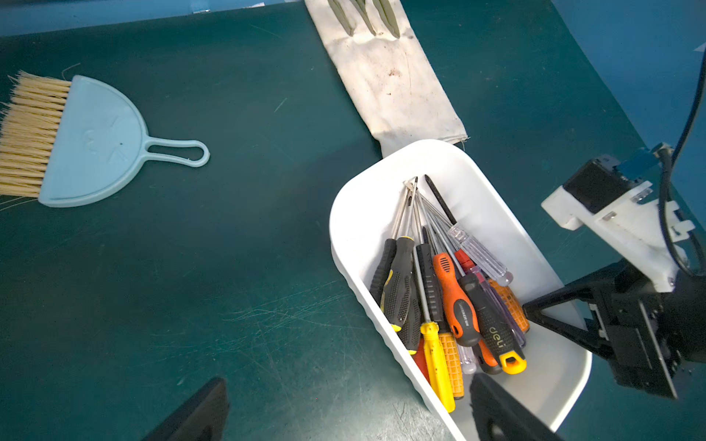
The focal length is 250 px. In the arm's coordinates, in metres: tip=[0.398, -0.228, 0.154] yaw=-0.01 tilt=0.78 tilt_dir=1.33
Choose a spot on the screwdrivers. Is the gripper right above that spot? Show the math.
Screwdrivers: at (454, 305)
Going straight down, the gripper lands at: (315, 334)
Gap right in the picture: about 0.127 m
Gap up in the picture: about 0.023 m
Picture right, in the arm's axes = (cos(yaw), sin(yaw)) = (cos(-0.01), sin(-0.01)) = (1.000, -0.010)
Picture up, in the arm's axes = (-sin(yaw), cos(yaw)) = (0.010, 1.000)
Move = gap right * picture right + gap up * picture up = 0.127 * (1.000, -0.010) + 0.023 * (0.010, 1.000) = (0.127, 0.022) m
New position = tip + move = (0.398, -0.228) + (0.127, 0.022) = (0.525, -0.206) m
Length of the move = sqrt(0.127^2 + 0.022^2) = 0.129 m
Lined up (within 0.02 m)? 0.129 >= 0.02, so no
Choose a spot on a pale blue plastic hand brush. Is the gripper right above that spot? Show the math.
Pale blue plastic hand brush: at (95, 145)
Going straight down, the gripper lands at: (315, 334)
Gap right in the picture: about -0.198 m
Gap up in the picture: about 0.150 m
Picture right, in the arm's axes = (cos(yaw), sin(yaw)) = (cos(-0.01), sin(-0.01)) = (1.000, -0.010)
Picture up, in the arm's axes = (-sin(yaw), cos(yaw)) = (0.010, 1.000)
Move = gap right * picture right + gap up * picture up = -0.198 * (1.000, -0.010) + 0.150 * (0.010, 1.000) = (-0.197, 0.152) m
New position = tip + move = (0.398, -0.228) + (-0.197, 0.152) = (0.201, -0.076) m
Length of the move = sqrt((-0.197)^2 + 0.152^2) = 0.249 m
Lined up (within 0.02 m)? 0.249 >= 0.02, so no
